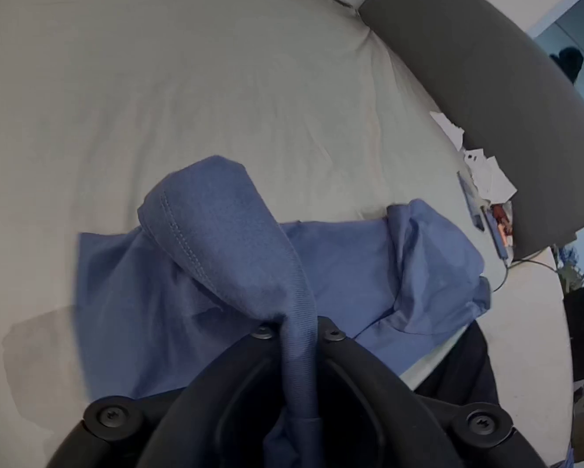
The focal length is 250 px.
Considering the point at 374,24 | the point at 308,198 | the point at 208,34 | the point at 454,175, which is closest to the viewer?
the point at 308,198

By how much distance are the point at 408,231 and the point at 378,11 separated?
133.5 cm

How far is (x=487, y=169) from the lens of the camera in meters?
0.633

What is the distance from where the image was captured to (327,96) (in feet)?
1.195

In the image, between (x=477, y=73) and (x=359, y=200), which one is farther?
(x=477, y=73)

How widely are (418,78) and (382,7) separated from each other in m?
0.507

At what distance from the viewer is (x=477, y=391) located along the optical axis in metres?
0.239

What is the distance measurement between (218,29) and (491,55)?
3.015 ft

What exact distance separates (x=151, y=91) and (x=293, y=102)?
18.8 centimetres

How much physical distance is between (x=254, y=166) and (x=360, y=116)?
0.856ft

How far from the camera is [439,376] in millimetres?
244

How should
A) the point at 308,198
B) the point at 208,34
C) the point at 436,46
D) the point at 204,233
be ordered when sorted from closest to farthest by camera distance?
the point at 204,233 < the point at 308,198 < the point at 208,34 < the point at 436,46

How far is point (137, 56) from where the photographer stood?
0.208 meters

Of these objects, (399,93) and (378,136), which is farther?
(399,93)

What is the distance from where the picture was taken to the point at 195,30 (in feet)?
0.904

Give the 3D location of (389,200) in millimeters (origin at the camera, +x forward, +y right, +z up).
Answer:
(328, 136, 45)

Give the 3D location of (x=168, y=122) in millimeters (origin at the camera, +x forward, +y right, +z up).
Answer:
(203, -119, 103)

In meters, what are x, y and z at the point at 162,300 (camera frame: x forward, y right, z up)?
(0.132, -0.075, -0.040)

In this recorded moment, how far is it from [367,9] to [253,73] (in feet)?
4.130

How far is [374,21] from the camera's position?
924 millimetres

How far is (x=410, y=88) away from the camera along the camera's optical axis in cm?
68.5

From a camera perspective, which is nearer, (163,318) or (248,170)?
(163,318)

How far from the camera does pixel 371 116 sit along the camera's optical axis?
41.6 centimetres
